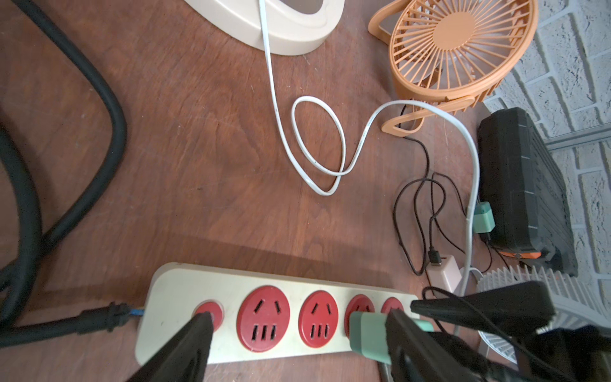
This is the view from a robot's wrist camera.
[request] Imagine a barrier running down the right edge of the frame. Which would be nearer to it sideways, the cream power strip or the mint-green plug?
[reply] the mint-green plug
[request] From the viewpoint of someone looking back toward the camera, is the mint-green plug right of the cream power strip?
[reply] no
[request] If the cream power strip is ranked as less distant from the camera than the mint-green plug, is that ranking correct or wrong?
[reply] correct
